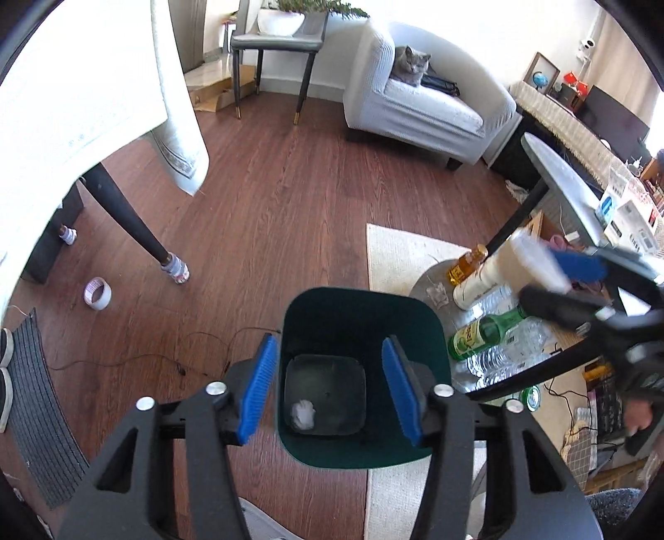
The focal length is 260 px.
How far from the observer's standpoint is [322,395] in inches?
19.89

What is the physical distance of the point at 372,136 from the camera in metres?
1.156

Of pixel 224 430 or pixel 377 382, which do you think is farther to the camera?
pixel 377 382

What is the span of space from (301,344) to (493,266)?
0.420 m

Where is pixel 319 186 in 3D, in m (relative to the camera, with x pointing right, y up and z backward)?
(-0.036, 0.311, -0.856)

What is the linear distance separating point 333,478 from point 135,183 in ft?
3.656

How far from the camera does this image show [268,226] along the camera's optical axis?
0.720m

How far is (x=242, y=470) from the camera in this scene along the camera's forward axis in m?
0.391

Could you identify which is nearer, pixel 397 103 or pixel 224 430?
pixel 224 430

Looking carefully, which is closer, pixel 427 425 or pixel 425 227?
pixel 427 425

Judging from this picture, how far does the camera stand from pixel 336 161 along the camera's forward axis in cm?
95.6

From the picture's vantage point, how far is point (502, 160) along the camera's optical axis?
1.277 m

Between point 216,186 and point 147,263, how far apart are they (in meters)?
0.350

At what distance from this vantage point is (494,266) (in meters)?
0.423

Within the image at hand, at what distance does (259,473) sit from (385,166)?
1.144 metres

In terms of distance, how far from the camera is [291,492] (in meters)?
0.382

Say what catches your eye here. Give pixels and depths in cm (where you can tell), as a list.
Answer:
- grey cat (410, 64): 67.0 cm
- amber bottle (469, 266): 51.3 cm
- white armchair (431, 111): 82.4 cm
- dark green trash bin (423, 327): 35.8 cm
- dark mat (37, 398)
- green glass bottle (485, 332)

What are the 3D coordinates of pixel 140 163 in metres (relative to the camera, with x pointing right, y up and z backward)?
(-0.793, 0.467, -0.772)
